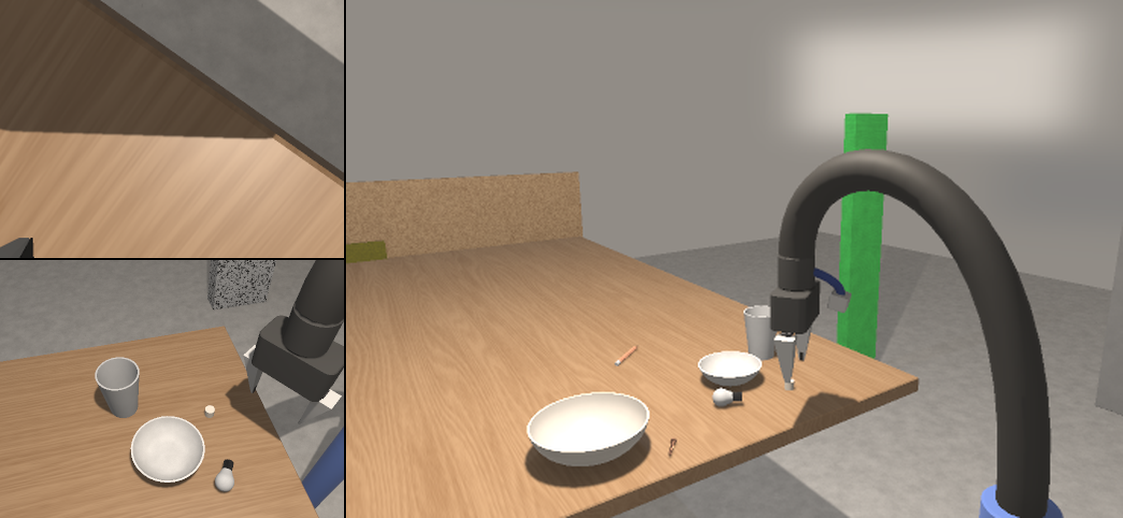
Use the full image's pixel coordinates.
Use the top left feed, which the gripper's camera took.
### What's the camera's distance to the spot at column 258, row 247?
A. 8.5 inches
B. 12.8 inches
A. 8.5 inches

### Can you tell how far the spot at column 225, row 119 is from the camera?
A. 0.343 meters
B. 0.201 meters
B. 0.201 meters

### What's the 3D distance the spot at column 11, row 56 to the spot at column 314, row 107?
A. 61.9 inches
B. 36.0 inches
B. 36.0 inches

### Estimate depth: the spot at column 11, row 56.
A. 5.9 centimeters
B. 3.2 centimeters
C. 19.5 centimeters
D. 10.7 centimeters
C. 19.5 centimeters

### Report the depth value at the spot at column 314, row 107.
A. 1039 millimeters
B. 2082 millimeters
A. 1039 millimeters

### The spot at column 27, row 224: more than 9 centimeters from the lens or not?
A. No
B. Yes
B. Yes

